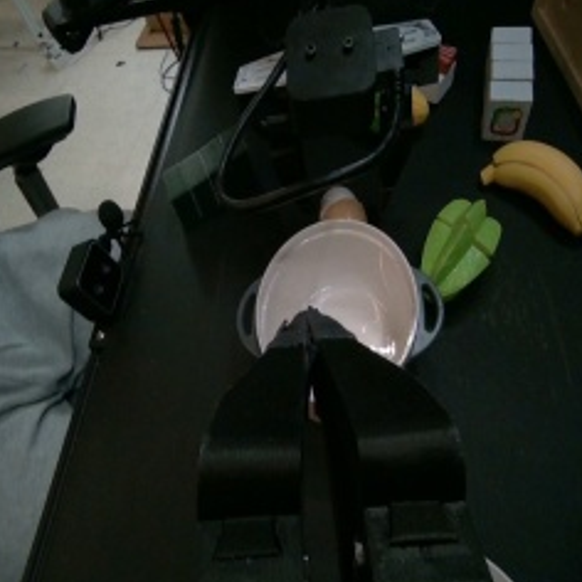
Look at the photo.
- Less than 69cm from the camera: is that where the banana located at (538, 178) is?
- Yes.
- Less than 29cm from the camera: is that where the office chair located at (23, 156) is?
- No.
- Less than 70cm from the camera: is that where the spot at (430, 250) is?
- Yes.
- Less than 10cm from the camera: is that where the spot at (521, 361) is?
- No.
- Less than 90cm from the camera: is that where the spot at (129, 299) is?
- Yes.
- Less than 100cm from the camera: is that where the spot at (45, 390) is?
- Yes.
